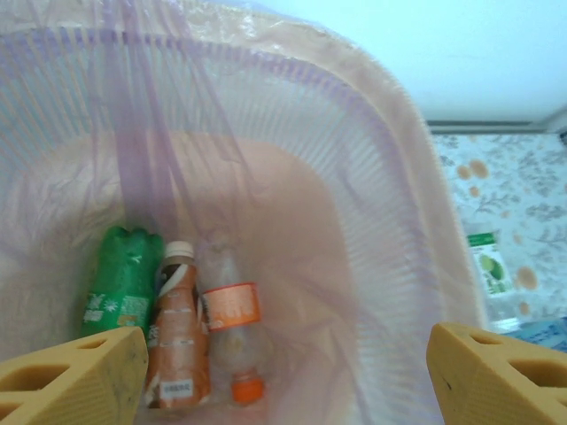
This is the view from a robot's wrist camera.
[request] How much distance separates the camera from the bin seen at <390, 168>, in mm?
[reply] 206 millimetres
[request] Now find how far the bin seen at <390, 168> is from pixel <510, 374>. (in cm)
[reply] 15.5 centimetres
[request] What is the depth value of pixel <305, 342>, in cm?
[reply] 29.2 centimetres
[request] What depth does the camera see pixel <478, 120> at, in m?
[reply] 0.728 metres
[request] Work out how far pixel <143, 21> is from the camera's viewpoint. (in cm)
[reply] 18.4 centimetres
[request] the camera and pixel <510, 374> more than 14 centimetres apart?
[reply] no
